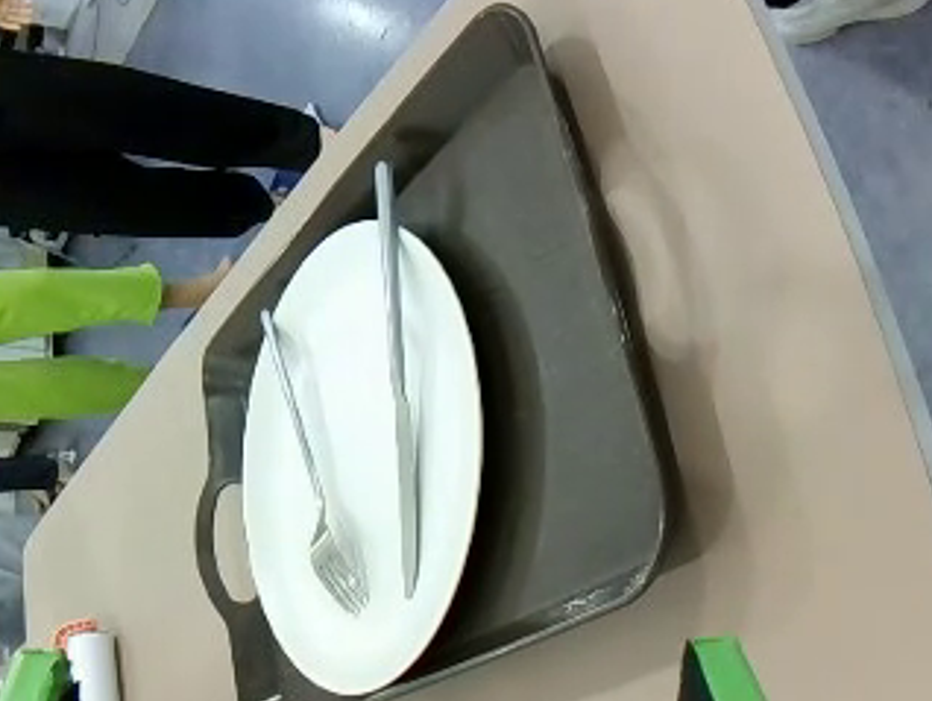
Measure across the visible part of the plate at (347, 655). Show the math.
True size ≈ 25.8 cm
Edges: (363, 224), (363, 693)
Size in the image = 693 − 224 = 469 px
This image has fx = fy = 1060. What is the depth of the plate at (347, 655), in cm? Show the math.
Distance = focal length × true size / size in the image = 1060 × 25.8 / 469 = 58.3 cm
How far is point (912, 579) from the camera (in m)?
0.313
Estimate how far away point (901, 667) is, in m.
0.313
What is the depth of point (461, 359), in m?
0.497
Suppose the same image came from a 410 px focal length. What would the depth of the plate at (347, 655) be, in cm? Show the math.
Distance = focal length × true size / size in the image = 410 × 25.8 / 469 = 22.6 cm
